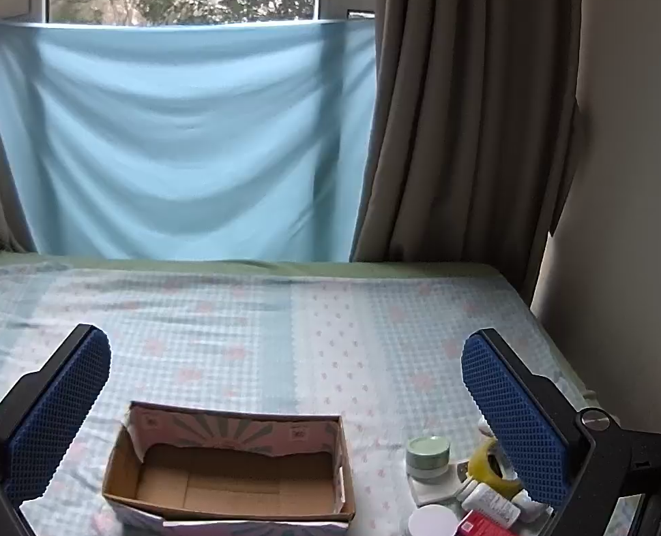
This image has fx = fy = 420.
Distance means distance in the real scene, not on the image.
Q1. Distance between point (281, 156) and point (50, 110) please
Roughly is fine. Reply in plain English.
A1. Point (281, 156) and point (50, 110) are 61 cm apart.

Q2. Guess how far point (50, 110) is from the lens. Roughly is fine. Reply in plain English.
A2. Relative to the camera, point (50, 110) sits at a depth of 82 cm.

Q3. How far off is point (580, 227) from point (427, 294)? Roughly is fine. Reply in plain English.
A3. The direct distance between point (427, 294) and point (580, 227) works out to 43 cm.

